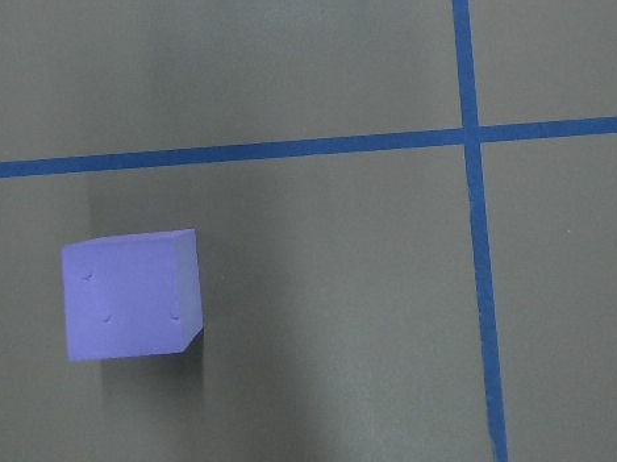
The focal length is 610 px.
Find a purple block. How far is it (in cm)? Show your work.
Position in the image: (132, 287)
Edges: (65, 301), (198, 289)
Span in pixels = √((198 − 65)² + (301 − 289)²) = 134 px
Physical span ≈ 7.4 cm
Depth = focal length × physical span ÷ span in pixels = 610 × 7.4 ÷ 134 = 33.7 cm
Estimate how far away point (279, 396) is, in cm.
37.2
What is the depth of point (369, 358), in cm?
37.1
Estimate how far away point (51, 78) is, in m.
0.391
